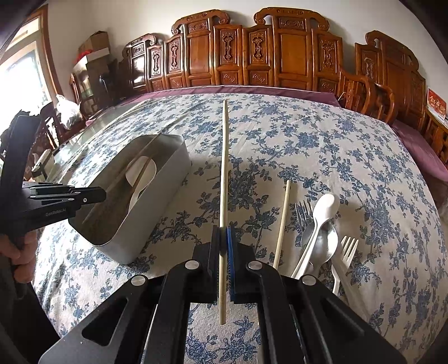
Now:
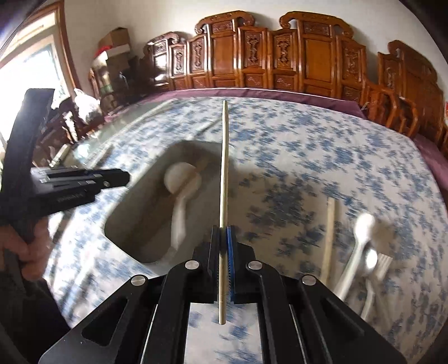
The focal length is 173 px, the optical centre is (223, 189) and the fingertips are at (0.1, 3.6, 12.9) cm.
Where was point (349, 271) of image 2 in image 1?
[308, 256]
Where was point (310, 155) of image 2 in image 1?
[270, 141]
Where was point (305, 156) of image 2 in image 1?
[264, 142]
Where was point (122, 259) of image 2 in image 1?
[88, 249]
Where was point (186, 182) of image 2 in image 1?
[142, 174]
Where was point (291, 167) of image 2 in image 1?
[248, 154]
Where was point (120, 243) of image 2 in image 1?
[87, 234]
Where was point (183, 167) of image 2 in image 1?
[141, 161]
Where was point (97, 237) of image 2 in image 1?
[70, 231]
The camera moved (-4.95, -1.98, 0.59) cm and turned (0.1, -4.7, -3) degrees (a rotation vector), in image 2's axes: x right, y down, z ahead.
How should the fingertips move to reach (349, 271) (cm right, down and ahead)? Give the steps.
In image 1: (308, 256)
Lens distortion: too large to triangulate
Depth by eye ~ 14.2 cm
Right of the camera ~ 14.7 cm
Down from the camera ~ 9.5 cm
From the fingertips = (right, down, depth) - fingertips = (14.7, 9.5, 14.2) - (0.1, 3.6, 12.9) = (14.6, 5.9, 1.3) cm
Between the fingers? no
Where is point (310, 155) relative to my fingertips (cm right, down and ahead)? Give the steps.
In image 1: (270, 141)
Lens distortion: too large to triangulate
Depth by eye ~ 30.4 cm
Right of the camera ~ 17.1 cm
Down from the camera ~ -6.6 cm
From the fingertips = (right, down, depth) - fingertips = (17.1, -6.6, 30.4) - (0.1, 3.6, 12.9) = (17.0, -10.2, 17.5) cm
Between the fingers? no
